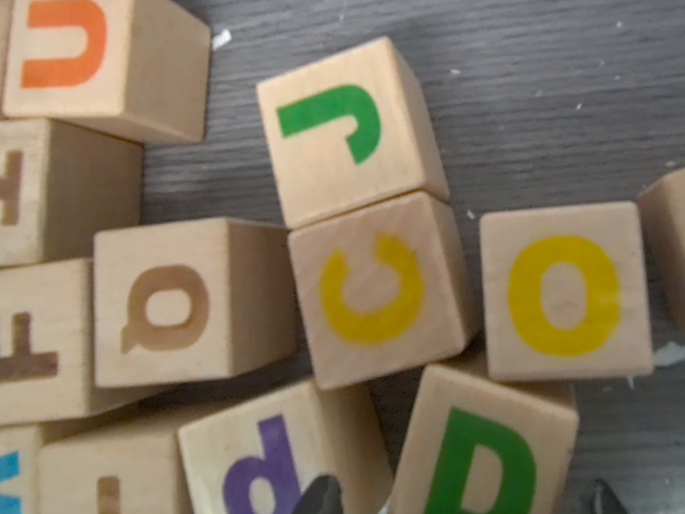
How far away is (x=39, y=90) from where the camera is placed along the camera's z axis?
0.132 meters

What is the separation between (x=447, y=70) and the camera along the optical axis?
12.7 centimetres

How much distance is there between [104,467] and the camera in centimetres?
12.4

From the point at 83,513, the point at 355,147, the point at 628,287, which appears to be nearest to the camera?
the point at 628,287

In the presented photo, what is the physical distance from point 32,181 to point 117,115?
22mm

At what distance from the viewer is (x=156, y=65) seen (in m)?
0.133

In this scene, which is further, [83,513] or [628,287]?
[83,513]

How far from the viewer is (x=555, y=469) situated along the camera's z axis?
0.090 metres

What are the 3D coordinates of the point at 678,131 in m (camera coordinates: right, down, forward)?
(0.074, -0.025, 0.104)

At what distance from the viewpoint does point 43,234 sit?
133mm

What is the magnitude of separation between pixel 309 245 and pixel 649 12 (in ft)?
0.295

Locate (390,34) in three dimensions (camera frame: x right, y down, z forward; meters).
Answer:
(0.012, -0.052, 0.132)

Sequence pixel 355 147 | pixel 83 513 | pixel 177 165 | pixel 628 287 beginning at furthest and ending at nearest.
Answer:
pixel 177 165, pixel 83 513, pixel 355 147, pixel 628 287

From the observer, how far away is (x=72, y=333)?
0.417 ft

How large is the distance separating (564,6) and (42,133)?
11.7cm

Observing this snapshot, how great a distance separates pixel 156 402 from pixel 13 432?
0.084 ft

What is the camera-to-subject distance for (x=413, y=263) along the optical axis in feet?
0.325

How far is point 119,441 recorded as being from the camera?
0.123m

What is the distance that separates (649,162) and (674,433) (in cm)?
5.5

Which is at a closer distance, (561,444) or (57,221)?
(561,444)

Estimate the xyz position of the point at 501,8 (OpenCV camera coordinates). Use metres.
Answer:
(0.038, -0.056, 0.121)

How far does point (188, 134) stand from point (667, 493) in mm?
134

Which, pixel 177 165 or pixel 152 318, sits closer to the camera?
pixel 152 318
